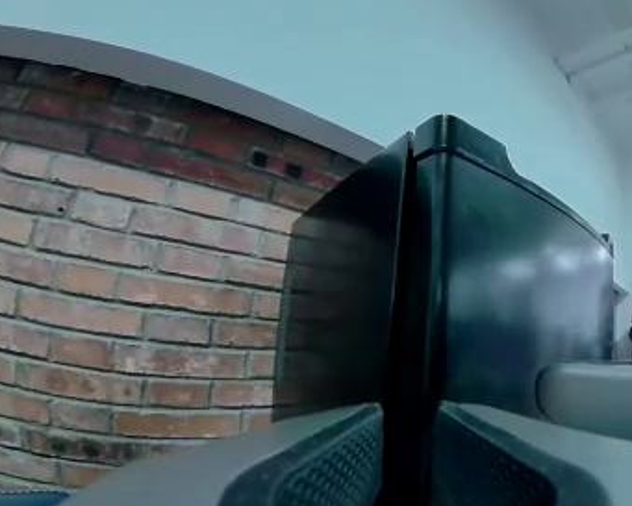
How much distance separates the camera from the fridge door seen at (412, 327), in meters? 0.159 meters
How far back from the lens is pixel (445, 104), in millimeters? 662 millimeters
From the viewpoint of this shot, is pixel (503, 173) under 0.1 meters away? no
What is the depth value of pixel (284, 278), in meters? 0.492 meters
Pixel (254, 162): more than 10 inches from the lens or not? yes
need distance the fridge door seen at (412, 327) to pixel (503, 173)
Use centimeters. 13.2 centimeters
